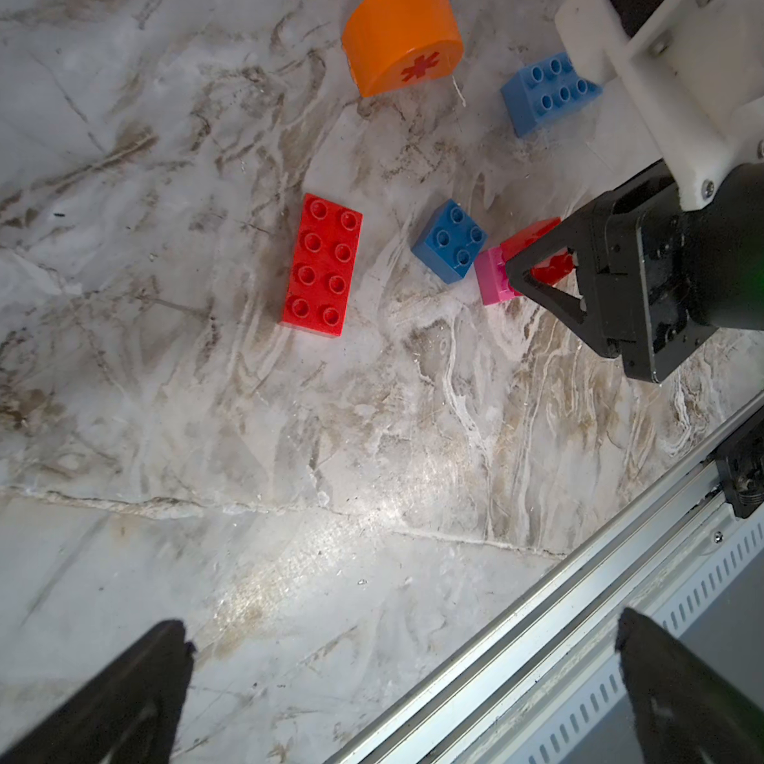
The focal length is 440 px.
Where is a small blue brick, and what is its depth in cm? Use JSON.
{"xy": [546, 90], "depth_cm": 27.9}
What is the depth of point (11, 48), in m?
0.191
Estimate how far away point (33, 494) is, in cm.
20.0
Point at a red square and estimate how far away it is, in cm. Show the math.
Pixel: (317, 298)
Endpoints: (311, 330), (335, 204)
Size in pixels = √((335 − 311)² + (330 − 204)²) = 128 px
True size ≈ 6.4 cm
Depth = focal length × true size / size in pixels = 440 × 6.4 / 128 = 22.0 cm
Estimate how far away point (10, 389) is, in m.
0.195
